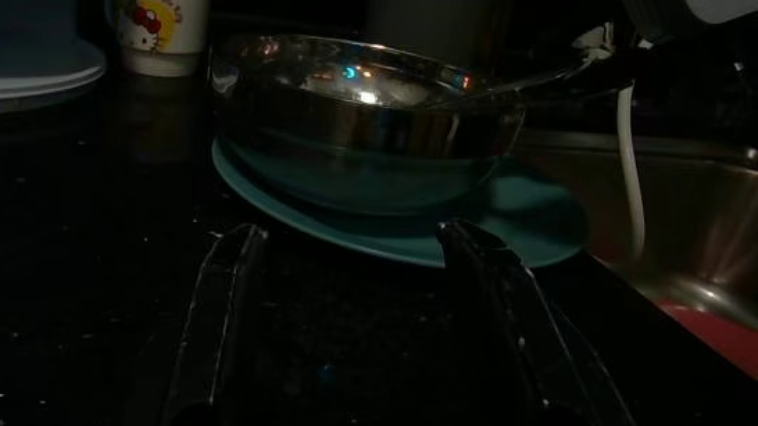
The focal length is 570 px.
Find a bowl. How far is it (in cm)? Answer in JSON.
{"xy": [349, 126], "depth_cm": 25.0}
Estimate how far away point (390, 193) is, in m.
0.271
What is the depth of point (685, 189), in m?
0.622
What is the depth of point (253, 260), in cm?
9.7
